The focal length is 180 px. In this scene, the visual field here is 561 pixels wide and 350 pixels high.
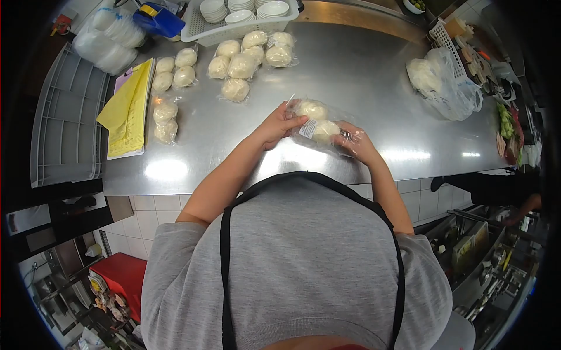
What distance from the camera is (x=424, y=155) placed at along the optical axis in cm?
41.7

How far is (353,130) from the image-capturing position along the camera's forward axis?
33.8cm

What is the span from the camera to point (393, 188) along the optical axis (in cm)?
32.1

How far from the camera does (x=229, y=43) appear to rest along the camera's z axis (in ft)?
1.187

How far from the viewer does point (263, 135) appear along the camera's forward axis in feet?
1.135

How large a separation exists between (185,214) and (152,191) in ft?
0.860

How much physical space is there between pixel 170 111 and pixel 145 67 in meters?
0.269

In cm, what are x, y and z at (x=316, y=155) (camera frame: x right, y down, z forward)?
(19.7, -12.1, 96.0)

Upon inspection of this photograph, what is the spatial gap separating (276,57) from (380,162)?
33.9cm

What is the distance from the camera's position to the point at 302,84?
114.2 centimetres

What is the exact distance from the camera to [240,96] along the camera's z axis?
0.392 meters

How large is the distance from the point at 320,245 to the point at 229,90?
37.9cm

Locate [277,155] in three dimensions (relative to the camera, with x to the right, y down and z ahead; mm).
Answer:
(-15, -110, 908)

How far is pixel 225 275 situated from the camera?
141 millimetres

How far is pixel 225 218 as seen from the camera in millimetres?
184

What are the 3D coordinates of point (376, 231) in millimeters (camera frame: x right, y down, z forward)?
(105, 59, 169)

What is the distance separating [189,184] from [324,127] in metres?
0.360
